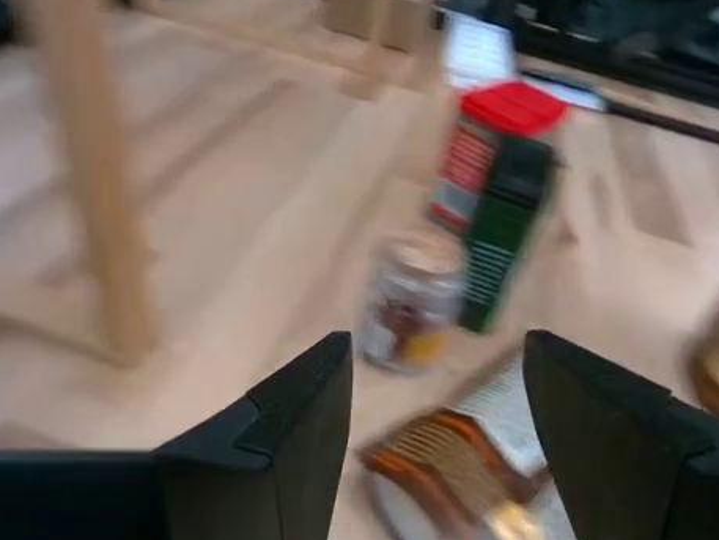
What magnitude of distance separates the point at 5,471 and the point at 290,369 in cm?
5.1

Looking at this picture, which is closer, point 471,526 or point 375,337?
point 471,526

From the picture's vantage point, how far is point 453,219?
304 mm

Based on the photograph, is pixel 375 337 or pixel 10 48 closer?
pixel 375 337

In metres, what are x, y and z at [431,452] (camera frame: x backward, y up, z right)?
(-0.179, -0.065, 0.026)

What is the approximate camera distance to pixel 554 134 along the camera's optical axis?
0.284 meters

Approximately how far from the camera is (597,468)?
7.4cm

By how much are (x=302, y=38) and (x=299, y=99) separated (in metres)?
0.149

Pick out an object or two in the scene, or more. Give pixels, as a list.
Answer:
- tiny clear jar (405,301)

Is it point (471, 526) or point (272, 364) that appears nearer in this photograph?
point (471, 526)

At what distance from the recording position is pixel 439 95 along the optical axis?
485 millimetres

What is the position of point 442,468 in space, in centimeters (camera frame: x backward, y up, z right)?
(-17.4, -6.8, 2.9)

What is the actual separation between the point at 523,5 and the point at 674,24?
18.1 cm

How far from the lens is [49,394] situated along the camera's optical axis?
193mm

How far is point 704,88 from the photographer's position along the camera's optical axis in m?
0.608

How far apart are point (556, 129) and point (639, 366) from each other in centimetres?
13.5

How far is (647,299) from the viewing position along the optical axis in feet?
0.979

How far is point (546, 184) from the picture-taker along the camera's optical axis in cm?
21.0
